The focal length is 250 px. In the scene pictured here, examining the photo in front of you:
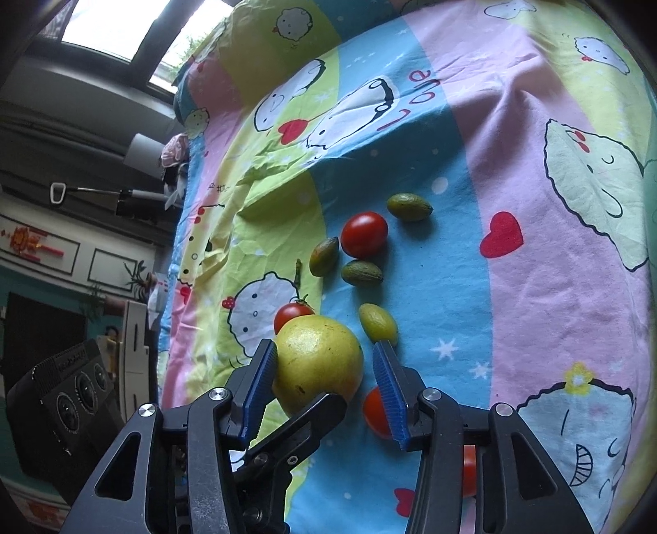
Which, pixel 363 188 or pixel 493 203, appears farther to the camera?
pixel 363 188

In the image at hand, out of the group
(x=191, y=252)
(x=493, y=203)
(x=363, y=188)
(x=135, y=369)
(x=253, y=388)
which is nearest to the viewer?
(x=253, y=388)

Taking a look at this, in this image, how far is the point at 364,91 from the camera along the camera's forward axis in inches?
7.69

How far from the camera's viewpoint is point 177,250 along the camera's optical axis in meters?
0.429

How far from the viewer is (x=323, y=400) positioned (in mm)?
102

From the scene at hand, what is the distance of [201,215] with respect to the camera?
370mm

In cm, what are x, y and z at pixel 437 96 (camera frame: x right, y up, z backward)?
(8.2, 13.7, -13.7)

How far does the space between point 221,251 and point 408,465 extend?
30.7 cm

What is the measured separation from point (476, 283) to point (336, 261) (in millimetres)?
103

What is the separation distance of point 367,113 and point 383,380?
210mm

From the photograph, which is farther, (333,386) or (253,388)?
(333,386)

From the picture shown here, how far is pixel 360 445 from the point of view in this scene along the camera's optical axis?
0.135m

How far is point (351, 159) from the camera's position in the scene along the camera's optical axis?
6.58 inches

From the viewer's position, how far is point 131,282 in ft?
5.960

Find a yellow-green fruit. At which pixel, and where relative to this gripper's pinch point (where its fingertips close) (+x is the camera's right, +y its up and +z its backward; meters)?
[378,325], offset (0.028, 0.012, -0.008)

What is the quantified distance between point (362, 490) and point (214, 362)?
6.52 inches

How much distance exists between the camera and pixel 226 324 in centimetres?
22.0

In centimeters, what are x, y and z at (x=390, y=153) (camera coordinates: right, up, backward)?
(4.3, 8.7, -15.3)
